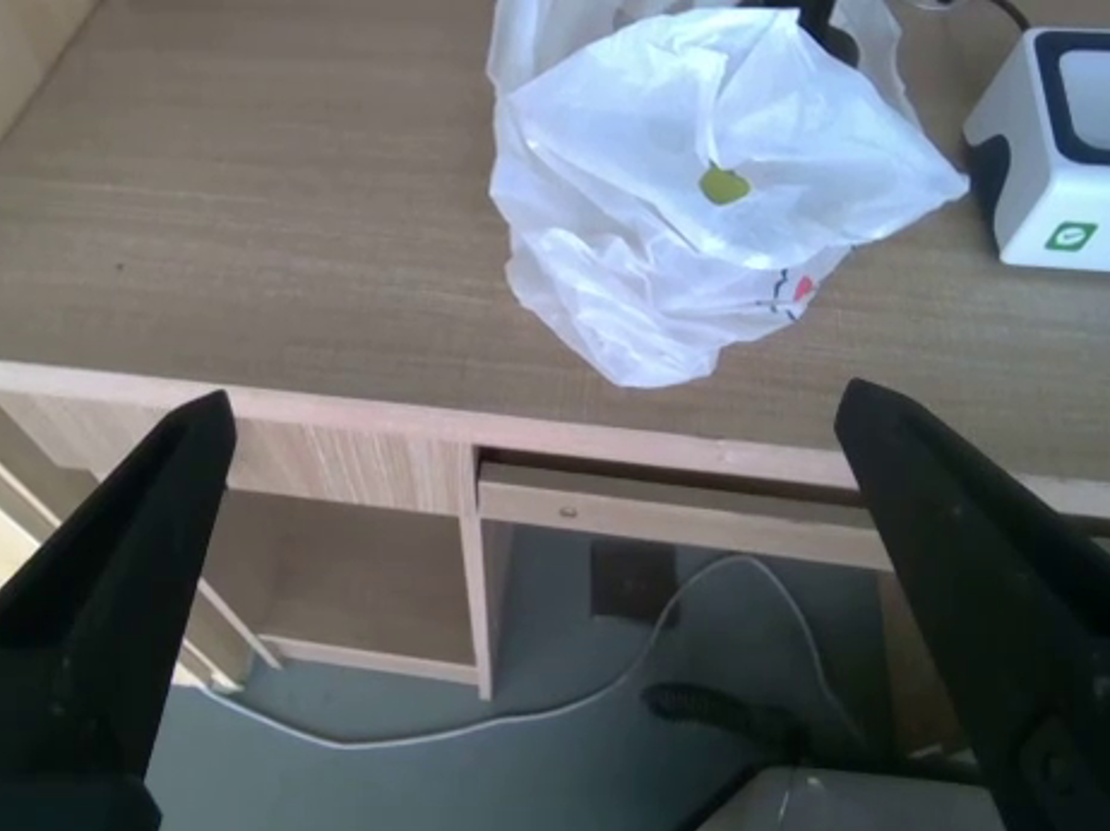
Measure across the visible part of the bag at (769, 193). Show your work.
Actual span ≈ 19.2 cm
Opposite edges: (491, 193), (964, 193)
Span in the image = 964 − 491 = 473 px
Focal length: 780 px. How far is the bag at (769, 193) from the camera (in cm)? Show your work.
Depth = focal length × actual span ÷ span in the image = 780 × 19.2 ÷ 473 = 31.7 cm
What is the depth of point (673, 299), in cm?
32.2
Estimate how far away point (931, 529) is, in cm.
10.1
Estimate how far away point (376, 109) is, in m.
0.478
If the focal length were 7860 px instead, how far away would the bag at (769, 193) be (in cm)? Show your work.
Depth = focal length × actual span ÷ span in the image = 7860 × 19.2 ÷ 473 = 319.1 cm
